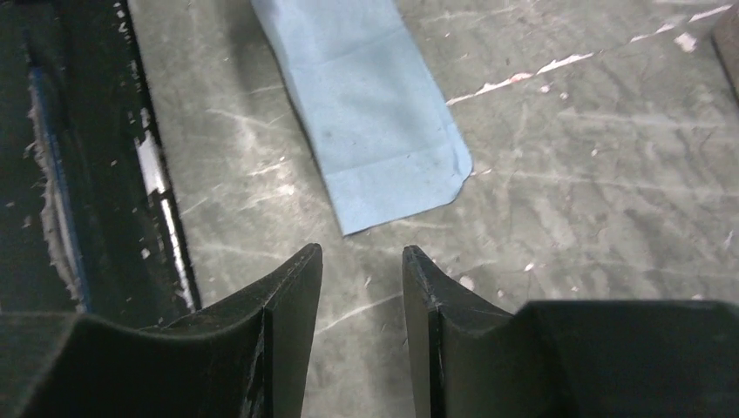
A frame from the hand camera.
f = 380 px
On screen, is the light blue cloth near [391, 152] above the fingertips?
yes

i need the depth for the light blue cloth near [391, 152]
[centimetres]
18.3cm

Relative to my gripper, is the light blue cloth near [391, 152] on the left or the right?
right

